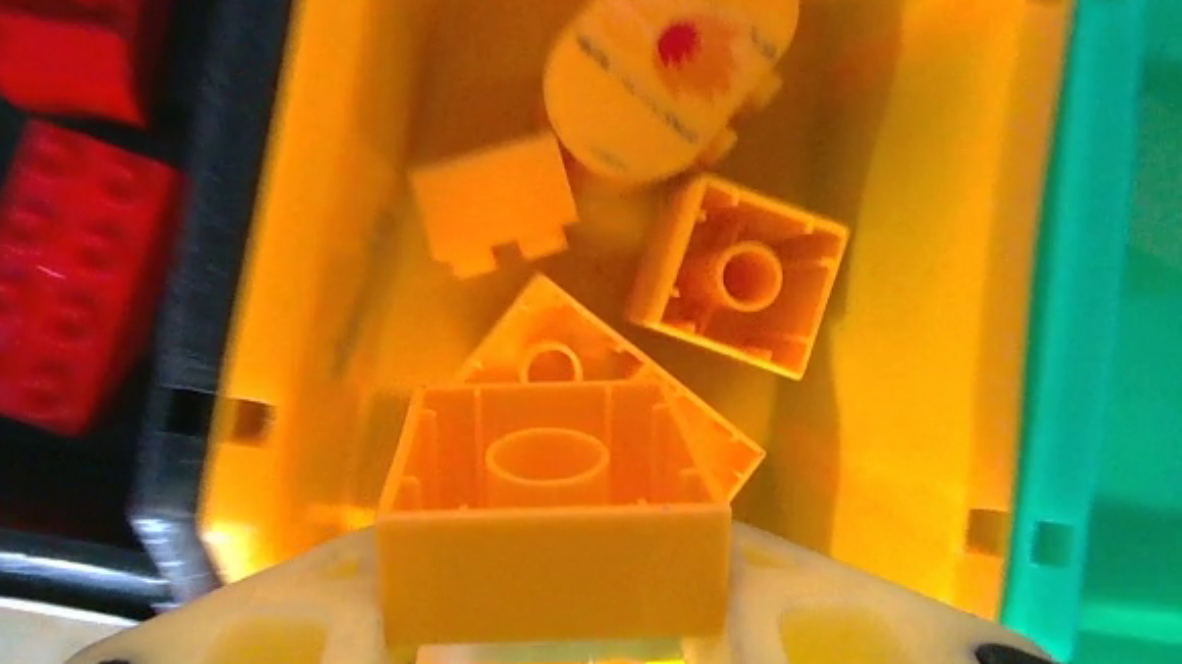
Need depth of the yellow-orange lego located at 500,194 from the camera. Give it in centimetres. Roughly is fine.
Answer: 16 cm
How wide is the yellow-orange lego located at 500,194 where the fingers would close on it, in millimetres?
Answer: 20 mm
